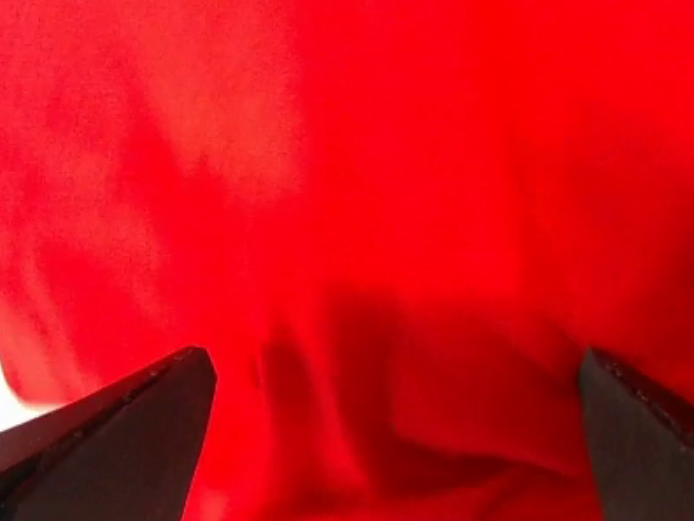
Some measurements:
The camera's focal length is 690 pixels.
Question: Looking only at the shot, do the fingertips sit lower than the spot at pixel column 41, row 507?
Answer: no

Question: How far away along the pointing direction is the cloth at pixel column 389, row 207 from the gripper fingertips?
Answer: 2.4 centimeters

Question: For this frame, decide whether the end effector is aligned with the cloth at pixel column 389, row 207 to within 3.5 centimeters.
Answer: yes

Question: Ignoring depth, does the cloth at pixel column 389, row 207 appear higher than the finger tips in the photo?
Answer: yes

